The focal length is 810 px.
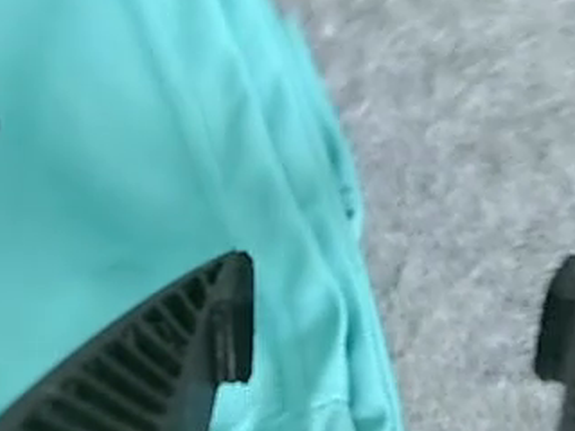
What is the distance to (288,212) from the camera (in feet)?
0.64

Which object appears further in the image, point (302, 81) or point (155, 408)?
point (302, 81)

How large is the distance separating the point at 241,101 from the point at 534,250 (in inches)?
3.25

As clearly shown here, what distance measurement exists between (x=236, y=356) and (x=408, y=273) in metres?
0.10

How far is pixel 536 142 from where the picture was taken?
0.675ft

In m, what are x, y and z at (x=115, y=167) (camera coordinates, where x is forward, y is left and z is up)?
(0.197, 0.041, 0.011)

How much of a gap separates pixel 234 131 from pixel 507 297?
0.08 meters

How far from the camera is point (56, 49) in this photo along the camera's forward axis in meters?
0.20

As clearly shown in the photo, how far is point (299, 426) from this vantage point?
19.7cm

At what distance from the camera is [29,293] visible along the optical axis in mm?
181

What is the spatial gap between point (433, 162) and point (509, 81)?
2.9 cm

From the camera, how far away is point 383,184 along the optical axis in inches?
8.25

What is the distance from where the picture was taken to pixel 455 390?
208 millimetres

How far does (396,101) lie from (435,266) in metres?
0.04

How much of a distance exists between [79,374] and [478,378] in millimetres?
131

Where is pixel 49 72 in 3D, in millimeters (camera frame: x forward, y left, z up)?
(199, 58, 35)

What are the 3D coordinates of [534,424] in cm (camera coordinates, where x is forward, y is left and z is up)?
(20.6, -6.1, -5.1)

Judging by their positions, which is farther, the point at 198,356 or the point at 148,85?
the point at 148,85

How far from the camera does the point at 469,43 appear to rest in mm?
207

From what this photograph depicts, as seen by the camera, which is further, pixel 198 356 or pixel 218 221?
pixel 218 221

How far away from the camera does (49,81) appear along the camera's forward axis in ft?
0.65
